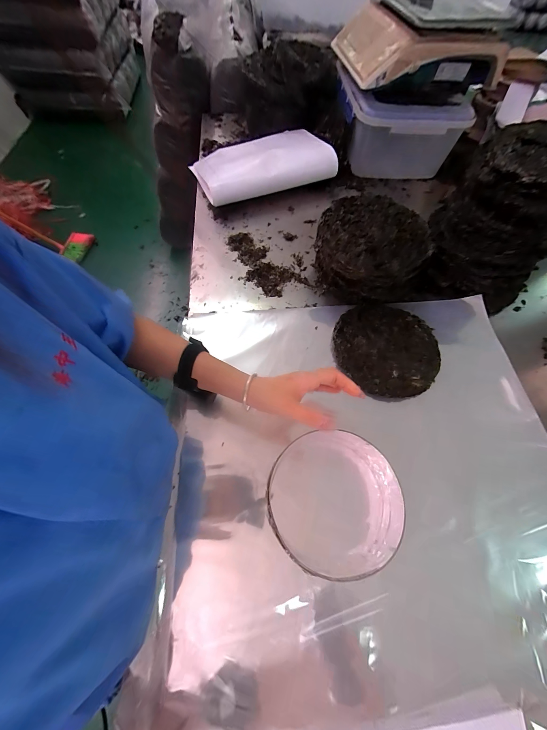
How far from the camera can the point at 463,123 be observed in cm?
63.5

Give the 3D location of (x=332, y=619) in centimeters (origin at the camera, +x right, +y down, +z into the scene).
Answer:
(7.3, 31.7, 33.2)

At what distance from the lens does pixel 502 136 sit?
449 mm

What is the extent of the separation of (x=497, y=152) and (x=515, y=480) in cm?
52.9

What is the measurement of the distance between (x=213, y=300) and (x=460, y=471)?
54.2 cm

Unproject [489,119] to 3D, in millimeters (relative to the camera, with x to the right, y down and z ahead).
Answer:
(648, -736, 800)

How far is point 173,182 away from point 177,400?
113.9 centimetres

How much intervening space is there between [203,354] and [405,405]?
362 mm

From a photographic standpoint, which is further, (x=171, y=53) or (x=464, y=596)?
(x=171, y=53)

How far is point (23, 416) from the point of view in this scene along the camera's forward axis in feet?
0.602

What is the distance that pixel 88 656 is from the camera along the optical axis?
0.205 metres

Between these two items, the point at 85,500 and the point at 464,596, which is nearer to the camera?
the point at 85,500

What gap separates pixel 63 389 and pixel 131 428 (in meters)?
0.071

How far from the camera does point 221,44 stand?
36.17 inches

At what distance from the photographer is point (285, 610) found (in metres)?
0.341

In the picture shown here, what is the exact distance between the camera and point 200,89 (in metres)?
0.930

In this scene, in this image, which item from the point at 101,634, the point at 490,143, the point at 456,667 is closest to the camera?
the point at 101,634

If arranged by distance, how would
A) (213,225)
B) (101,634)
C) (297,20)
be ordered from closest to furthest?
(101,634) < (213,225) < (297,20)

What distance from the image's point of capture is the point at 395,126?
64.2 cm

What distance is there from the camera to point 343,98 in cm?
75.3

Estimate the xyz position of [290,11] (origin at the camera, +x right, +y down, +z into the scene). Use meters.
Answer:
(0.055, -1.129, 0.852)

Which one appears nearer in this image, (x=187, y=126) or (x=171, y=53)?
(x=171, y=53)

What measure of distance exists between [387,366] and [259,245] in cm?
39.8
